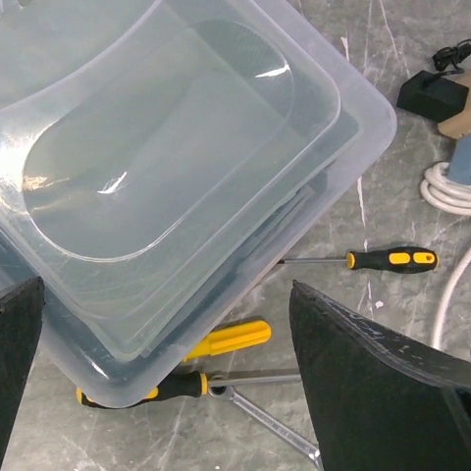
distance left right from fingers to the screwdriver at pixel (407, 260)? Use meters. Roughly 0.211 meters right for the screwdriver at pixel (407, 260).
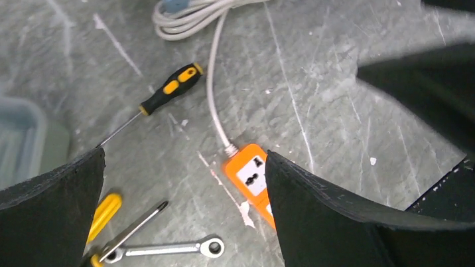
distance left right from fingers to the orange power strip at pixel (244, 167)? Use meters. Roughly 0.060 meters right for the orange power strip at pixel (244, 167).
